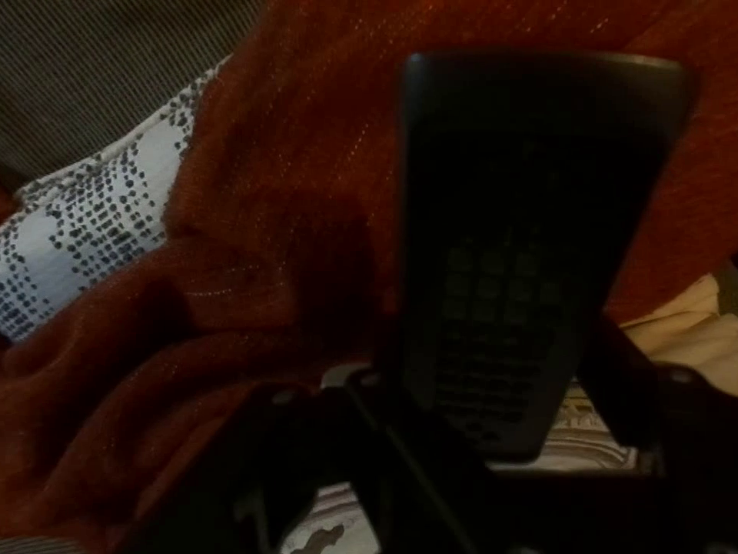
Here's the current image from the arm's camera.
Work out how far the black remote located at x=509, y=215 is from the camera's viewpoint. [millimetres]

115 mm

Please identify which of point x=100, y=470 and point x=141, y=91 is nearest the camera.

point x=100, y=470

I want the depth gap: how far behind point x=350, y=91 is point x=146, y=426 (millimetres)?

77 mm

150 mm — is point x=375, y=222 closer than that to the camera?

no

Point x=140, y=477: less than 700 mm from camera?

yes

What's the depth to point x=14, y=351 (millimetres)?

421 mm

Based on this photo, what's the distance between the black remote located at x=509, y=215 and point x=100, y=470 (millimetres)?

374 mm

